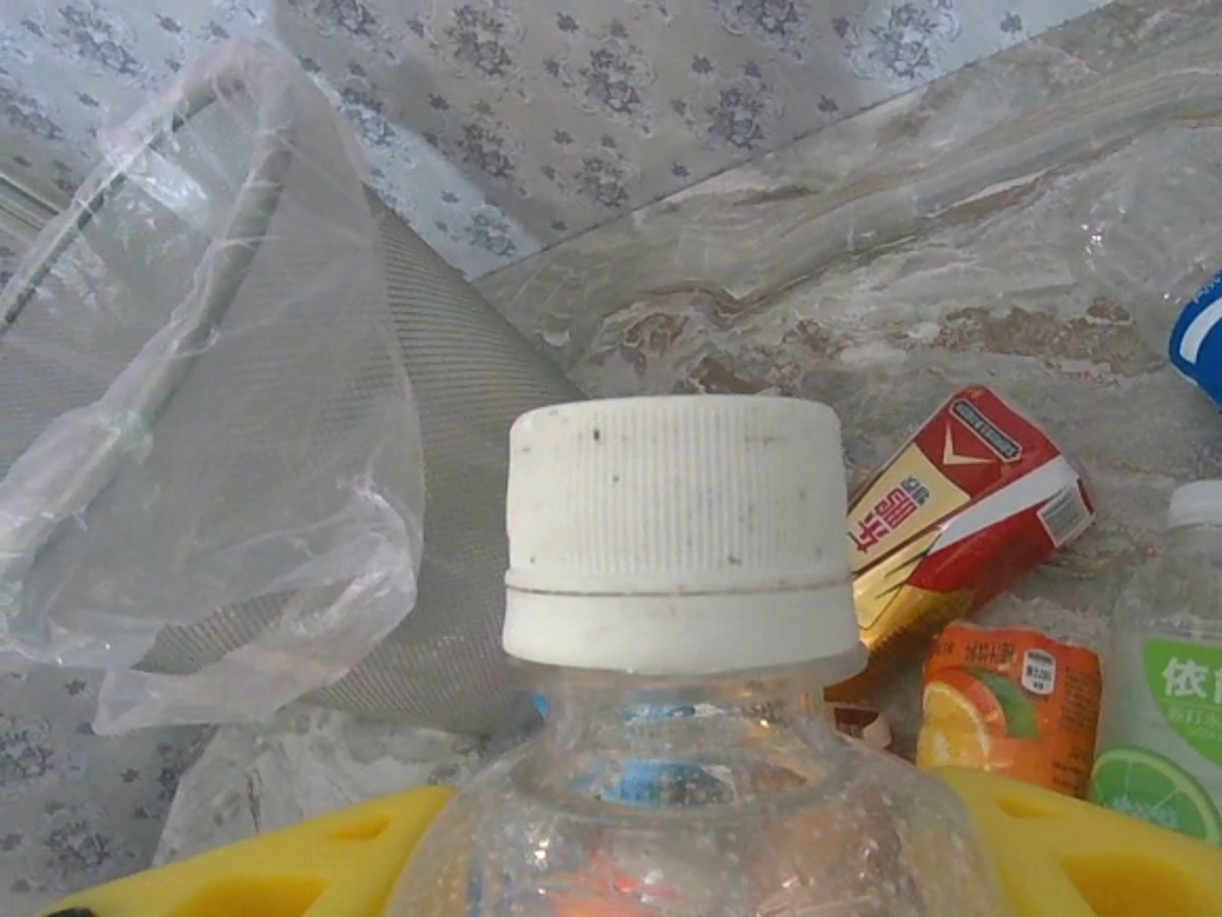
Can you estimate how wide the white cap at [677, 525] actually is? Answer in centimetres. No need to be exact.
3 centimeters
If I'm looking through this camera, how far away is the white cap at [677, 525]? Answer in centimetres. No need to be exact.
7 centimeters
